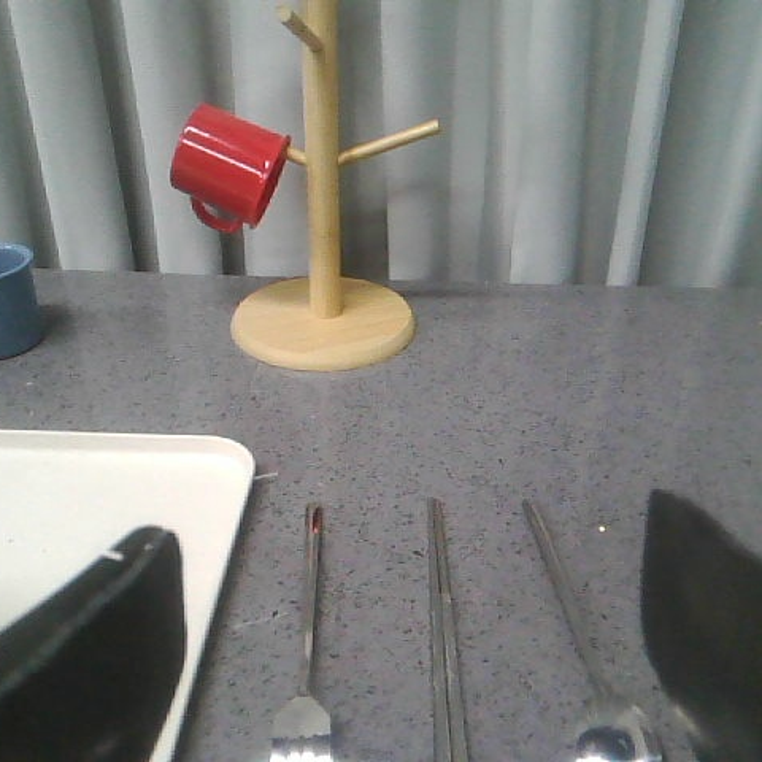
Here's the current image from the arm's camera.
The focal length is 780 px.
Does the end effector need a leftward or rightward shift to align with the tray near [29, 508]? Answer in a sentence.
For alignment with the tray near [29, 508], the direction of travel is left.
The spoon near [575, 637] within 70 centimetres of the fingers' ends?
Yes
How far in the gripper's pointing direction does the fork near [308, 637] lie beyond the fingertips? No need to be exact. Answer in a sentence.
In the gripper's forward direction, the gap from the tips to the fork near [308, 637] measures 20 centimetres.
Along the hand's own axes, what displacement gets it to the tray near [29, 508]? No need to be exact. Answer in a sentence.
The fingertips will meet the tray near [29, 508] after a gripper-frame move of 21 centimetres left, 16 centimetres down and 28 centimetres forward.
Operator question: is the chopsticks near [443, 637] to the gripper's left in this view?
No
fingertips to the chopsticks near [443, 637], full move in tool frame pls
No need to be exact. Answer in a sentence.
The TCP reaches the chopsticks near [443, 637] after a tool-frame translation of 1 centimetre to the right, 18 centimetres down and 21 centimetres forward.
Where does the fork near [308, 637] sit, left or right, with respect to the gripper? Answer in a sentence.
For alignment with the fork near [308, 637], the direction of travel is left.
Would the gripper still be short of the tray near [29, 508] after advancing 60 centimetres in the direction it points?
No
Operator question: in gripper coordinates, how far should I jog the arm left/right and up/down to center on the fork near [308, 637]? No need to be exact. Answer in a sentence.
To center the fork near [308, 637] on the tool axis, the gripper moves 5 centimetres left and 18 centimetres down.
